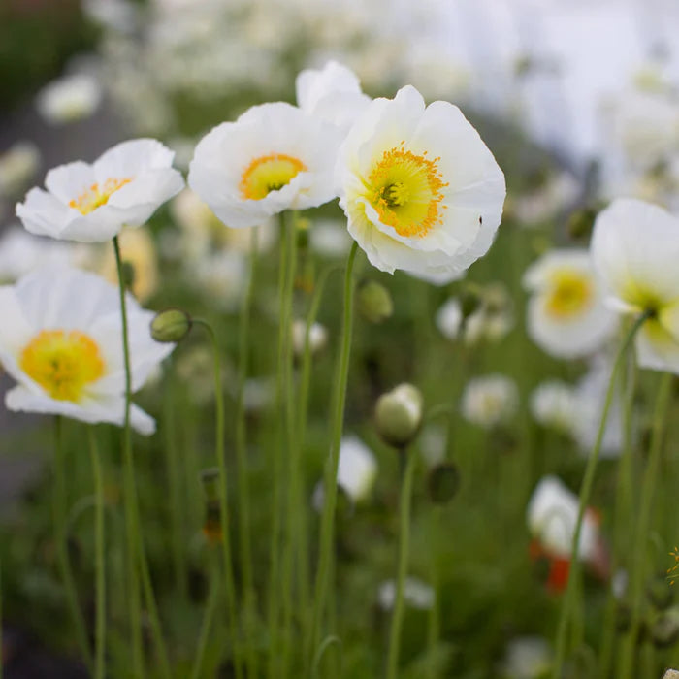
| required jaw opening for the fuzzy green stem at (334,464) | 0.3 cm. |
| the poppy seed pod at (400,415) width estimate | 2.0 cm. |
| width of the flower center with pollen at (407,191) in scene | 3.4 cm. |
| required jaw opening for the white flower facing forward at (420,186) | 6.9 cm. |
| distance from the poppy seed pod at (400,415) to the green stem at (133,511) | 12.0 cm. |
